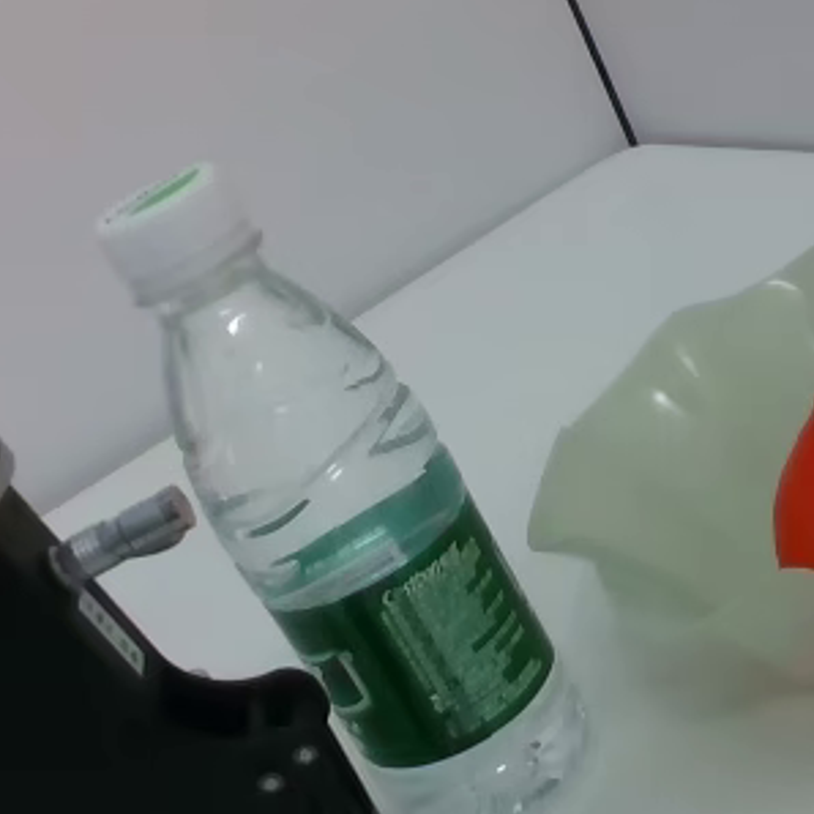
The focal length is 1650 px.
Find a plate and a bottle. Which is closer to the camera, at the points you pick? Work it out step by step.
Plate: pixel (662, 506), depth ≈ 48.4 cm
Bottle: pixel (370, 572), depth ≈ 39.4 cm
Depths: 39.4 < 48.4
Closer to the camera: bottle
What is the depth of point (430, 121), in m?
0.857
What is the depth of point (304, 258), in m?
0.848
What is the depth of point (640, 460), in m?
0.493
